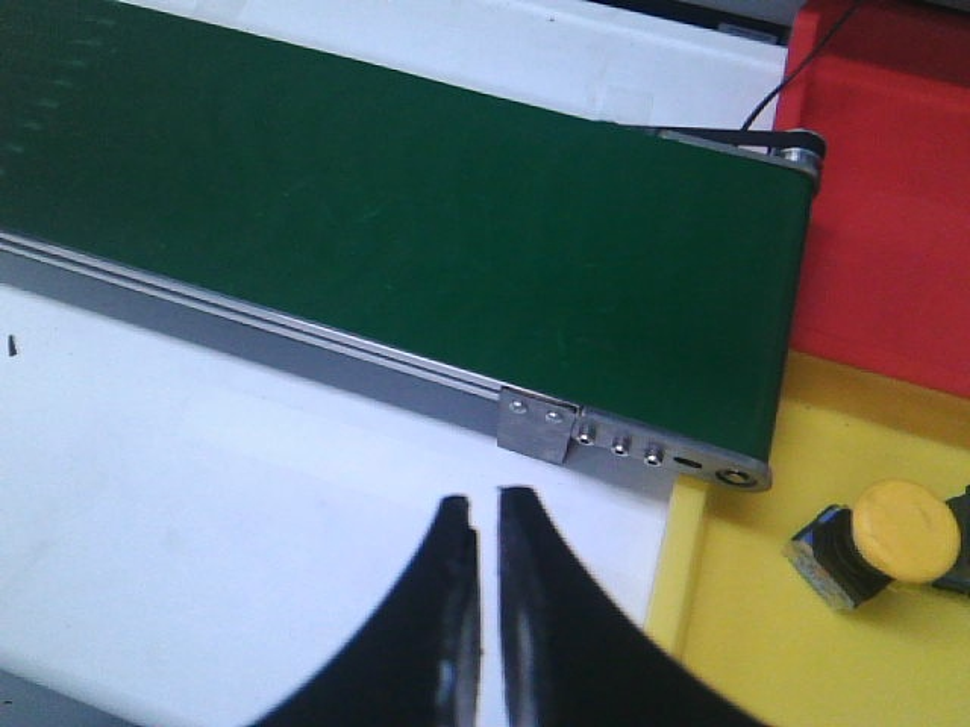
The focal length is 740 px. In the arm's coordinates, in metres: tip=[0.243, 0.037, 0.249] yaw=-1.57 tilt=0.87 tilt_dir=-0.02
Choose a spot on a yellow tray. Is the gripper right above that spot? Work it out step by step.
Yellow tray: pixel (735, 614)
Going straight down, the gripper lands at: (486, 691)
Error right in the image ~ 0.112 m
Error up in the image ~ 0.030 m
Image right, in the arm's axes = (cos(yaw), sin(yaw)) = (cos(-1.57), sin(-1.57)) = (0.001, -1.000)
Image up, in the arm's axes = (-sin(yaw), cos(yaw)) = (1.000, 0.001)
Move = error right * image right + error up * image up = 0.112 * (0.001, -1.000) + 0.030 * (1.000, 0.001) = (0.030, -0.112) m
Target = tip + move = (0.243, 0.037) + (0.030, -0.112) = (0.273, -0.075) m
Length of the move = sqrt(0.030**2 + (-0.112)**2) = 0.116 m
Lined up (within 0.02 m)? 0.116 >= 0.02, so no
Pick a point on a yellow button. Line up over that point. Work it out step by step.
Yellow button: pixel (904, 529)
Going straight down, the gripper lands at: (486, 691)
Error right in the image ~ 0.155 m
Error up in the image ~ 0.047 m
Image right, in the arm's axes = (cos(yaw), sin(yaw)) = (cos(-1.57), sin(-1.57)) = (0.001, -1.000)
Image up, in the arm's axes = (-sin(yaw), cos(yaw)) = (1.000, 0.001)
Move = error right * image right + error up * image up = 0.155 * (0.001, -1.000) + 0.047 * (1.000, 0.001) = (0.047, -0.155) m
Target = tip + move = (0.243, 0.037) + (0.047, -0.155) = (0.290, -0.118) m
Length of the move = sqrt(0.047**2 + (-0.155)**2) = 0.162 m
Lined up already (within 0.02 m)? 0.162 >= 0.02, so no
